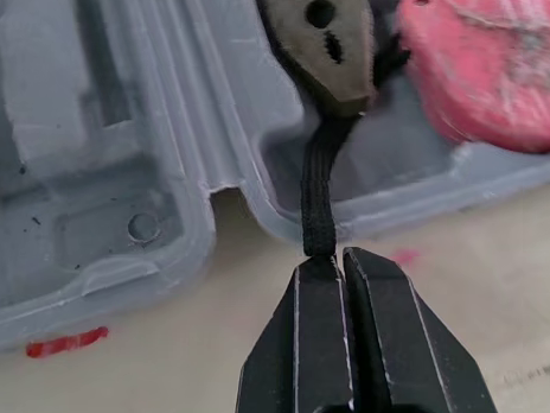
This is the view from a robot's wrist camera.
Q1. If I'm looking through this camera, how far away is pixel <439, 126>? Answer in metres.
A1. Its depth is about 0.120 metres.

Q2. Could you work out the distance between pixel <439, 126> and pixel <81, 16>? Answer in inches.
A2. Approximately 3.9 inches.

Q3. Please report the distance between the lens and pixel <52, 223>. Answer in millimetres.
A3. Depth: 117 millimetres.

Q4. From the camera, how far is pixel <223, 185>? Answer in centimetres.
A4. 10.2 centimetres from the camera.

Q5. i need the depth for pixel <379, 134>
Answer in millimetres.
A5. Looks like 123 millimetres.

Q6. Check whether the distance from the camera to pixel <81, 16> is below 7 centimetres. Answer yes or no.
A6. No

